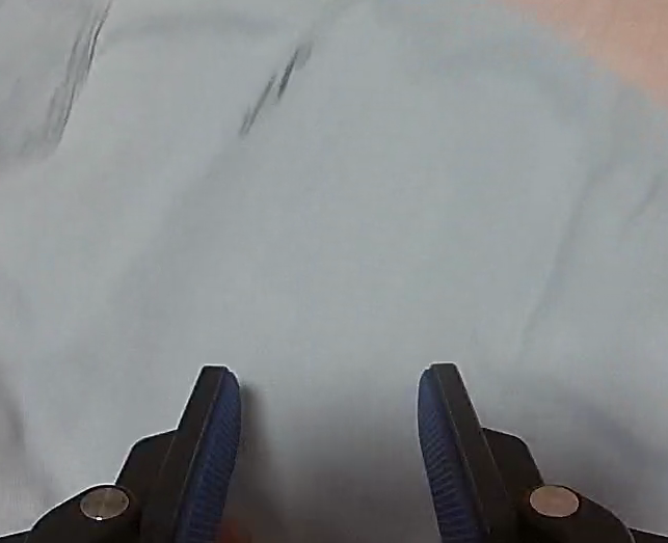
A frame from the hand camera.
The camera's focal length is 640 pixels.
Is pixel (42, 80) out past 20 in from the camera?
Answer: No
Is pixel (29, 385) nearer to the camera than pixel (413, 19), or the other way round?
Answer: pixel (29, 385)
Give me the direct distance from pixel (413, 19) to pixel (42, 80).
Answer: My estimate is 4.7 in.
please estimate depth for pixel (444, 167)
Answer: 6.2 in or so.
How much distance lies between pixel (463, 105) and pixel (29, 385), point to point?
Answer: I get 5.2 in.
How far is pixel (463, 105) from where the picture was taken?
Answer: I'd say 6.5 in.
